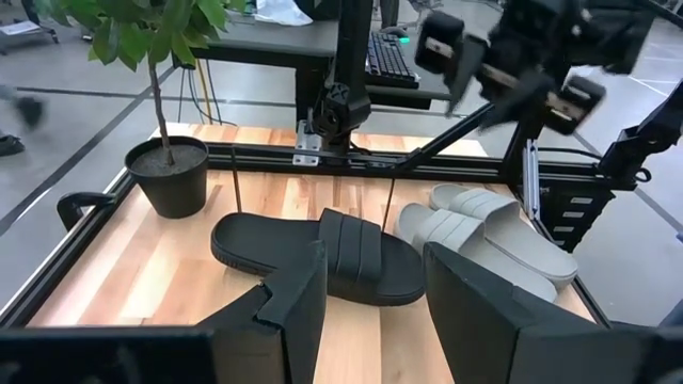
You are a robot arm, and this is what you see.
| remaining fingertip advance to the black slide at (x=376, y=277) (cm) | 23.0 |
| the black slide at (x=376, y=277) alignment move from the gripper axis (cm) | right: 2.4 and down: 15.9 |
